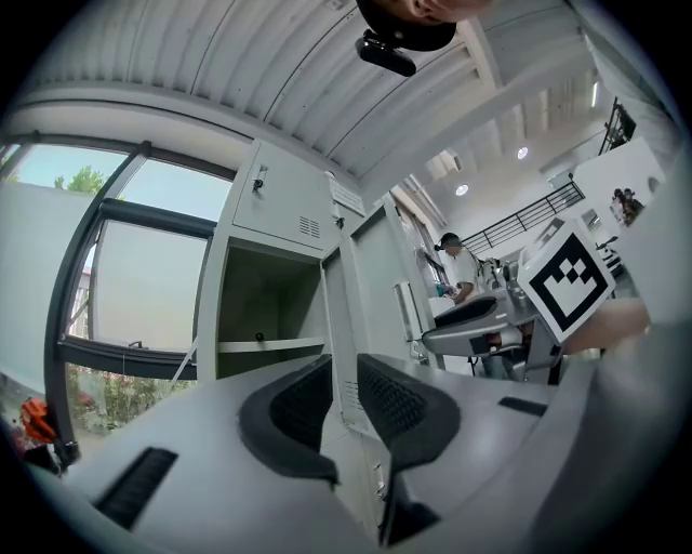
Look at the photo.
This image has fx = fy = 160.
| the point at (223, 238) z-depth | 284 millimeters |
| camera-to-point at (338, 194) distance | 659 millimeters |
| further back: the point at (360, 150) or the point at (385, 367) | the point at (360, 150) |
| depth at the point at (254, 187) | 363 millimeters |
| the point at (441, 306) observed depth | 911 millimeters |
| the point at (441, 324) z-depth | 196 millimeters |
